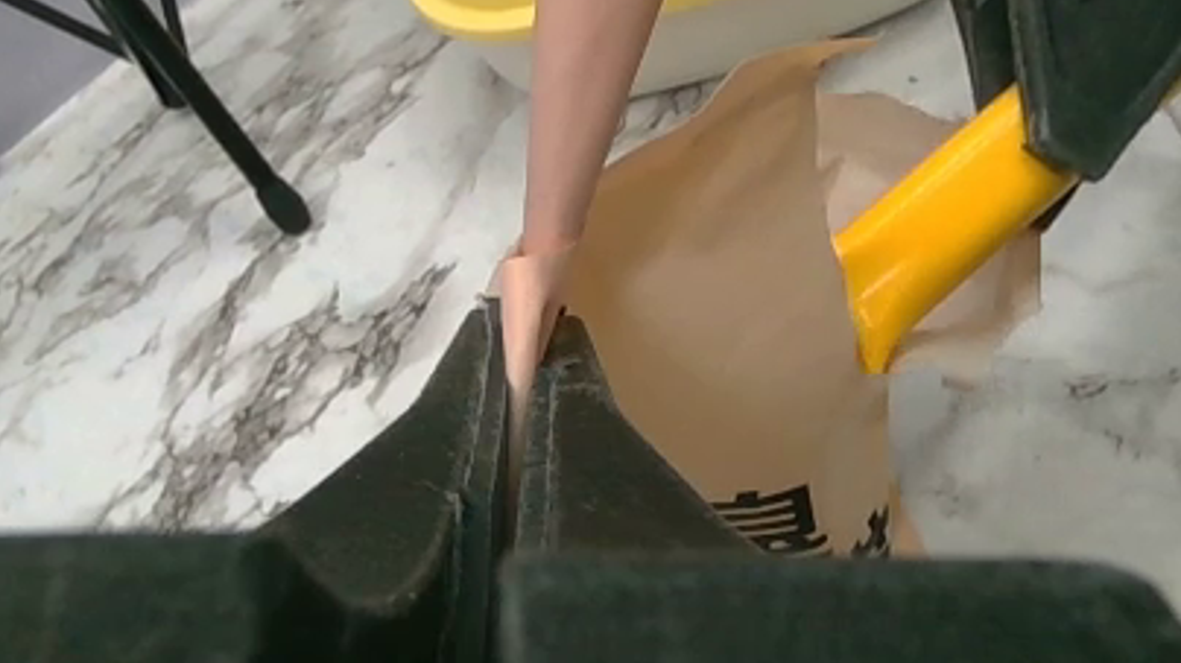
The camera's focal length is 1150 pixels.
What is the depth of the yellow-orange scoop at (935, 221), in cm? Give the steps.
Actual size ~ 2.1 cm
Edge pixels: (900, 185), (978, 265)
Size in pixels = sqrt((978 - 900)**2 + (265 - 185)**2) = 112 px
Depth = focal length * actual size / size in pixels = 1150 * 2.1 / 112 = 21.6 cm
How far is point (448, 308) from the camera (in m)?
0.495
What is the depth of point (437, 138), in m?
0.570
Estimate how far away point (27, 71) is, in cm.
67.4
